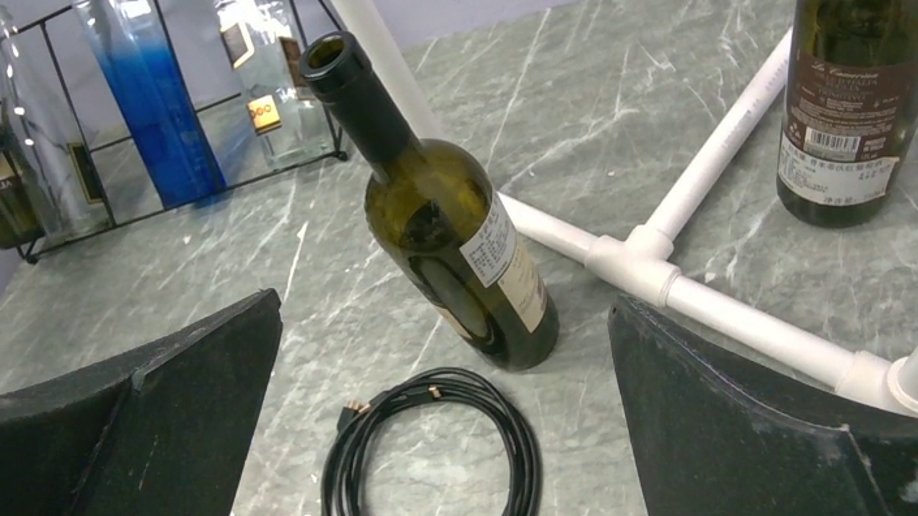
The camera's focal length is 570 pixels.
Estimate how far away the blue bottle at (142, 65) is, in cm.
63.4
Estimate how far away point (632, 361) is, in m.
0.128
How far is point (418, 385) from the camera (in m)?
0.452
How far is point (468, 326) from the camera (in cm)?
37.8
